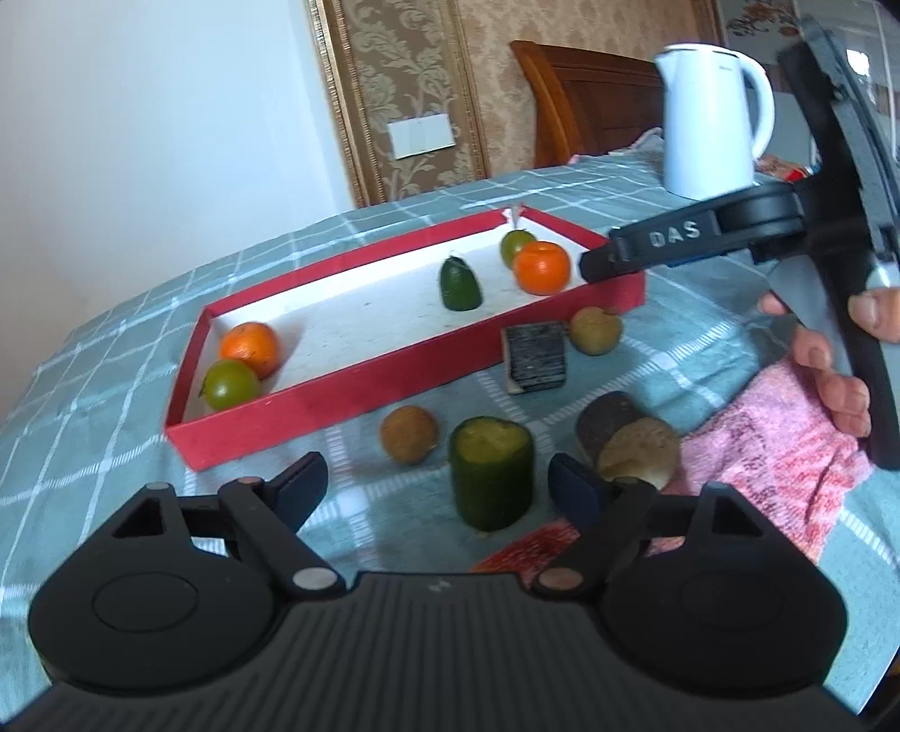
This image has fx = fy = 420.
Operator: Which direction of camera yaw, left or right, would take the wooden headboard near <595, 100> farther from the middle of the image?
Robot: left
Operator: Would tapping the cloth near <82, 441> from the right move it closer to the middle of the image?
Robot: no
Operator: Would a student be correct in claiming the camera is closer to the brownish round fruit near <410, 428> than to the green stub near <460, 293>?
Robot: yes
